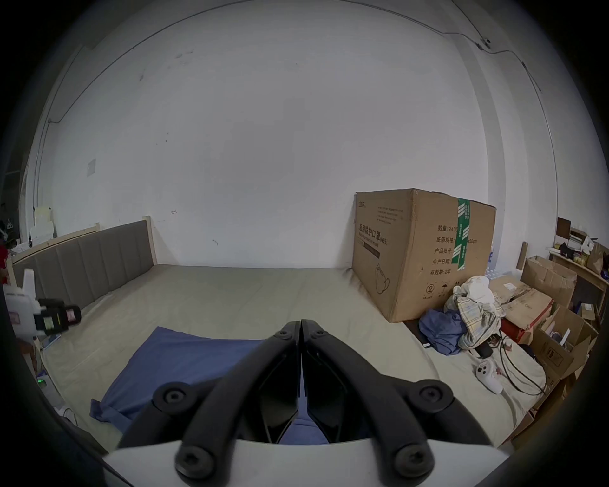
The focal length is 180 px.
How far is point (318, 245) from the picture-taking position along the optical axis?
3.819ft

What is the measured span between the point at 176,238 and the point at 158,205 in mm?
296

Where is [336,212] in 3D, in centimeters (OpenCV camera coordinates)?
(20.1, -19.7, 111.7)

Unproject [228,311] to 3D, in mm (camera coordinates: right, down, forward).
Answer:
(-309, 276, 664)

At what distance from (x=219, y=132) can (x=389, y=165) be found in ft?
3.767

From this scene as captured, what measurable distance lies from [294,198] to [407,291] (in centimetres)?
80.9

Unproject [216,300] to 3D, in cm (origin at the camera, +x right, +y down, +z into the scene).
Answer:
(-40.2, 25.6, 73.9)

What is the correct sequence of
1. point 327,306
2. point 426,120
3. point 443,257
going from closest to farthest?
point 443,257
point 327,306
point 426,120

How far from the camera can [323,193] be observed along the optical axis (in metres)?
1.085

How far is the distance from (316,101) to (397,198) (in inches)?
34.11

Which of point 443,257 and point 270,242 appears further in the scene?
point 270,242

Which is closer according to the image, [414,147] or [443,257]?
[443,257]

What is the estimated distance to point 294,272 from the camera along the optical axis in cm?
108.9

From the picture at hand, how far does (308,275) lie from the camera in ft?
3.443

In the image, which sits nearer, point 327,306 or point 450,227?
point 450,227

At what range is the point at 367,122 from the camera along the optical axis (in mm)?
968

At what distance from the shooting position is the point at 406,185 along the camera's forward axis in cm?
107.9

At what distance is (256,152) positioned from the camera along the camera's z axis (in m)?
1.005

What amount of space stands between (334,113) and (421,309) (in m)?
1.188

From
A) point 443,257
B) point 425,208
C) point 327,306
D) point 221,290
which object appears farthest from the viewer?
point 221,290

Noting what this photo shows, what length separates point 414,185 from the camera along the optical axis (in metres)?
1.078

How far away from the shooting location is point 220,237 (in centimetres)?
112.8

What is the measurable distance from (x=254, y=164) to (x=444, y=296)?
1224 mm
